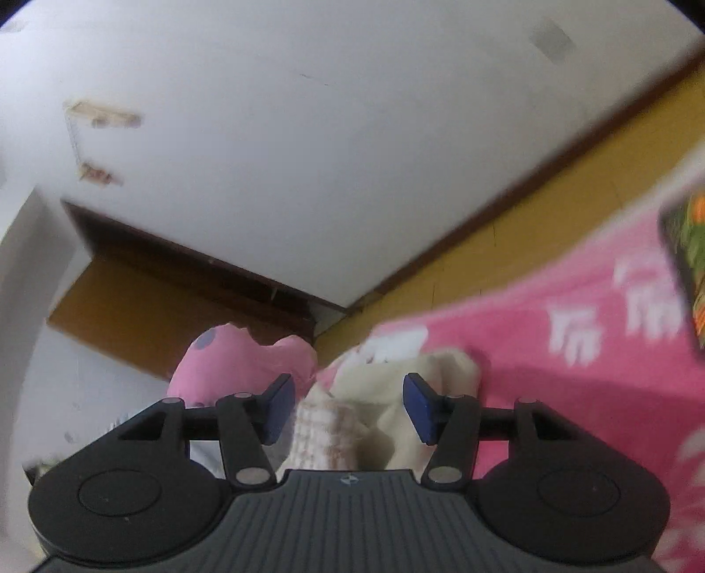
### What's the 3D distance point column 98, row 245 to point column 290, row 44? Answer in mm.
That's roughly 2174 millimetres.

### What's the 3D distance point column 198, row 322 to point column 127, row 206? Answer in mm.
That's roughly 959 millimetres.

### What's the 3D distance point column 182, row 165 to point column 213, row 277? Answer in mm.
That's roughly 1154 millimetres.

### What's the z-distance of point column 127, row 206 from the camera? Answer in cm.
Close to 135.3 centimetres.

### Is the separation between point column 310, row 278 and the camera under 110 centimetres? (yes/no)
No

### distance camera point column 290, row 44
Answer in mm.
Somewhere near 600 millimetres.

